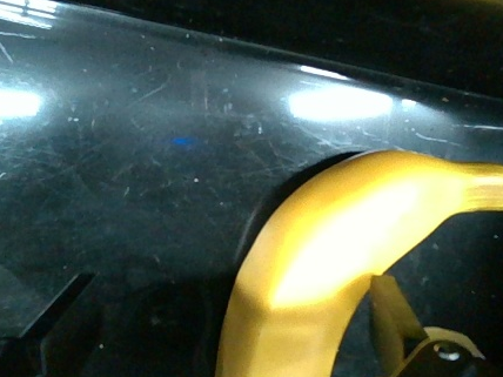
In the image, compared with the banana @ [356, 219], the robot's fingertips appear lower.
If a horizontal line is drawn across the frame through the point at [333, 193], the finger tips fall below it.
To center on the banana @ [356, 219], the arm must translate right.
